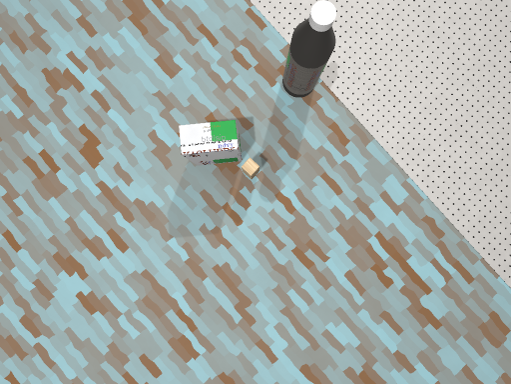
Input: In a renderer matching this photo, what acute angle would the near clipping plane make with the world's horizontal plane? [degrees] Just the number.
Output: 2
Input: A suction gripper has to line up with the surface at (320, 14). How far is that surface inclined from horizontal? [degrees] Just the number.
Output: 0
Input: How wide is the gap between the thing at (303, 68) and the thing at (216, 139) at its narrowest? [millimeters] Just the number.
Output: 120
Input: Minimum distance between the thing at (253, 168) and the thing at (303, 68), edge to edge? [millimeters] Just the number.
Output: 145
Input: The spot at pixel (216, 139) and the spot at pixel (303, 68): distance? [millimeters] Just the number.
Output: 163
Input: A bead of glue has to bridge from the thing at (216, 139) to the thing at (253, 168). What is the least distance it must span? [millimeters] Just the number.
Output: 14
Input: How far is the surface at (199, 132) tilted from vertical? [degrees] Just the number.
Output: 90
